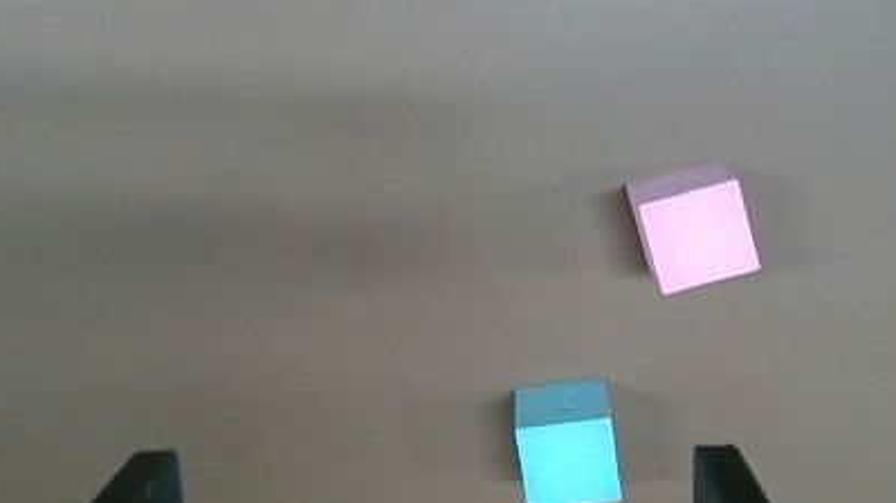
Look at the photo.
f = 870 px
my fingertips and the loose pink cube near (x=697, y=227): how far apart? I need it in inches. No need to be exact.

Estimated at 15 in.

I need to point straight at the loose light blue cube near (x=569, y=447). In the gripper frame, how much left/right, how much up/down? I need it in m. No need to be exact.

The gripper should go 0.06 m right and 0.18 m down.

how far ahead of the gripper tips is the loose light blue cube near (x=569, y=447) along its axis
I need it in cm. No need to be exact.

Roughly 37 cm ahead of the tips.

